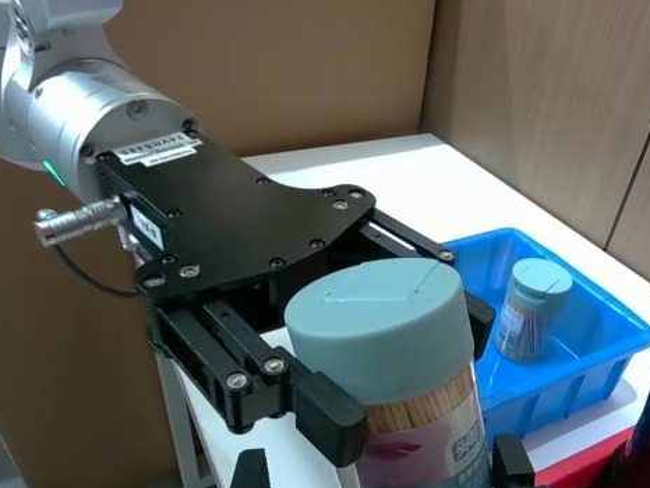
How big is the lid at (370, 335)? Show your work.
True size ≈ 4.5 cm
Edges: (297, 356), (466, 308)
Size in the image = √((466 - 297)² + (356 - 308)²) = 176 px
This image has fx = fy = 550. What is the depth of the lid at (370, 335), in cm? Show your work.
Depth = focal length · true size / size in the image = 550 · 4.5 / 176 = 14.1 cm
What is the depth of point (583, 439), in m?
0.422
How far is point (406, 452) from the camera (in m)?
0.140
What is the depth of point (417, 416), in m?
0.137
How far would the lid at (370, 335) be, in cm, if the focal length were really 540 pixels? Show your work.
Depth = focal length · true size / size in the image = 540 · 4.5 / 176 = 13.8 cm
